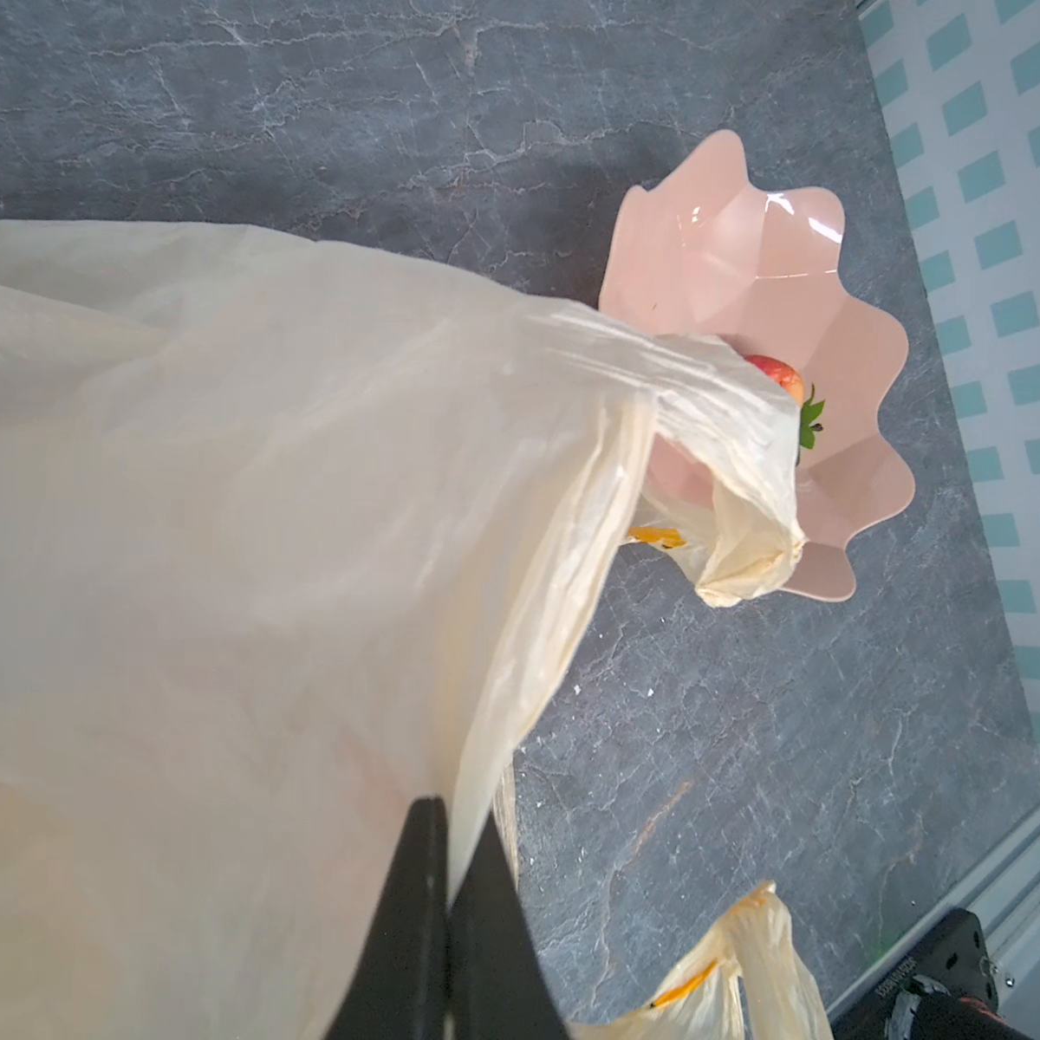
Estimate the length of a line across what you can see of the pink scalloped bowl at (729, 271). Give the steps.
Real span ≈ 24.4 cm
Edges: (668, 176), (892, 515)
Span in pixels = √((892 − 668)² + (515 − 176)²) = 406 px
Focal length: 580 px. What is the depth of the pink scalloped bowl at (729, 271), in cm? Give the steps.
Distance from the camera = focal length × real span / span in pixels = 580 × 24.4 / 406 = 34.9 cm
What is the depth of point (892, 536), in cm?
47.4
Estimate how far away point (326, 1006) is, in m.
0.223
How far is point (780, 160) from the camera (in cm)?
47.3
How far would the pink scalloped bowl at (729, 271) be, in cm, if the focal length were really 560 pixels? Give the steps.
Distance from the camera = focal length × real span / span in pixels = 560 × 24.4 / 406 = 33.7 cm
